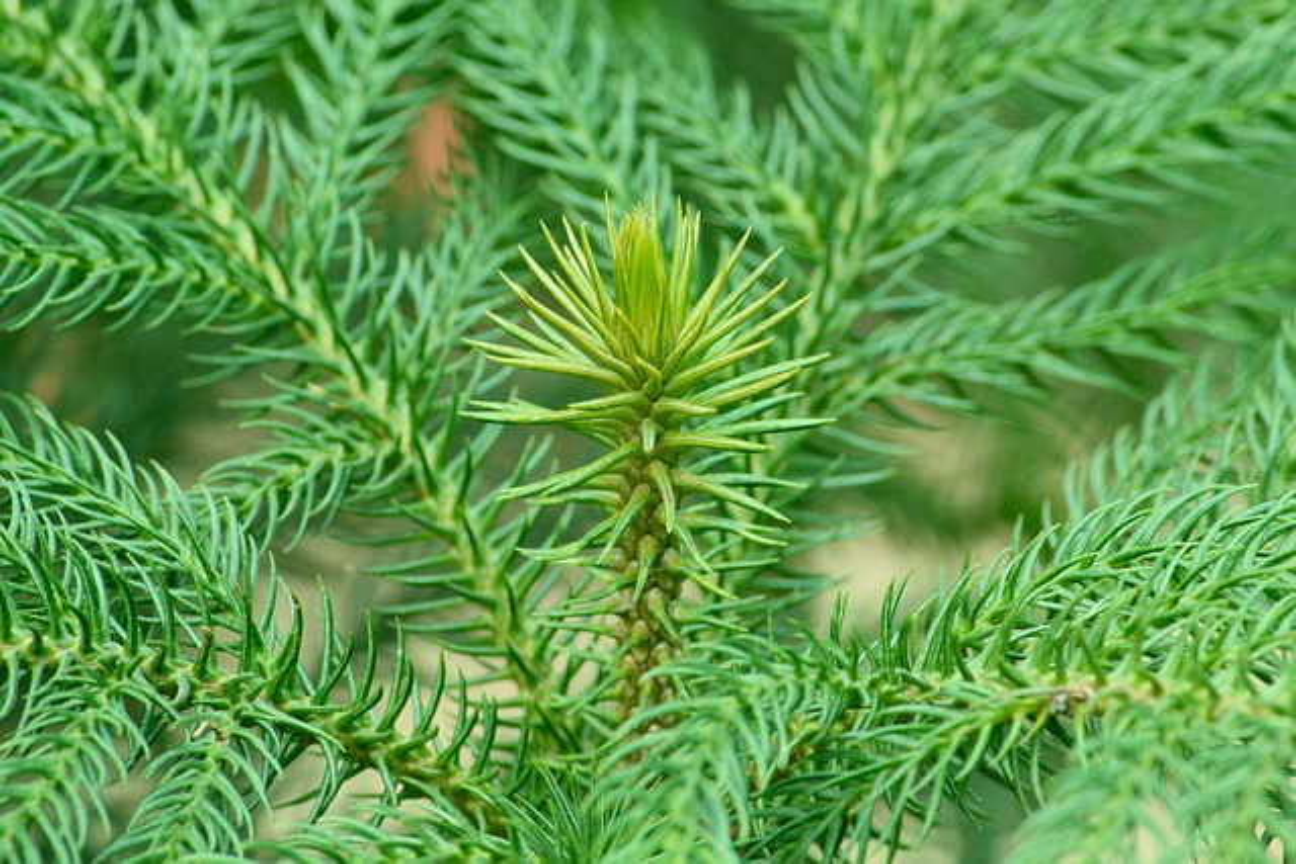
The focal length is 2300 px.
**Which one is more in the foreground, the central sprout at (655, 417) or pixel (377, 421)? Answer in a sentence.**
The central sprout at (655, 417) and pixel (377, 421) differ in depth, and the closer of them is the central sprout at (655, 417).

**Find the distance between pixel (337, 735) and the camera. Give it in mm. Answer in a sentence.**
Pixel (337, 735) lies at roughly 341 millimetres from the camera.

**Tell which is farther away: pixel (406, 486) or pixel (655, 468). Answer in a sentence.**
Measured from the camera, the farther of pixel (406, 486) and pixel (655, 468) is pixel (406, 486).

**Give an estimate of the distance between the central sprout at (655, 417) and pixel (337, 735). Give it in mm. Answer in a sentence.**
The 3D distance between the central sprout at (655, 417) and pixel (337, 735) comes to 69 millimetres.

